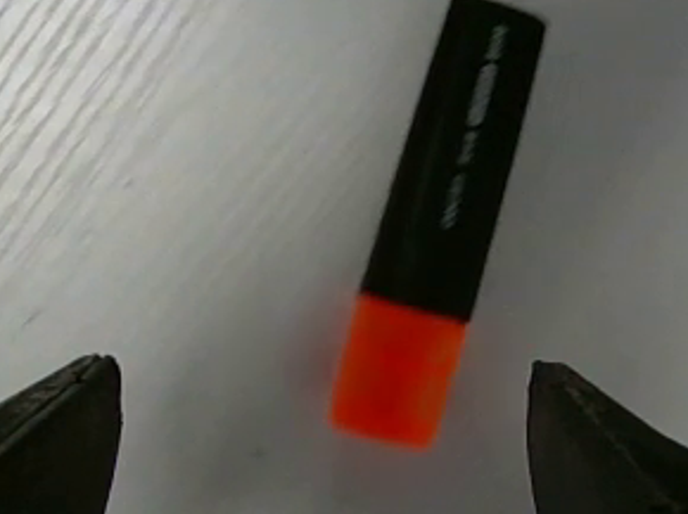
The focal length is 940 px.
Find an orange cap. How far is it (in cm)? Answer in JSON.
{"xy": [399, 363], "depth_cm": 21.5}
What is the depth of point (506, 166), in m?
0.216
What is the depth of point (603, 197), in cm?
23.2
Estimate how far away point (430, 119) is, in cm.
21.3
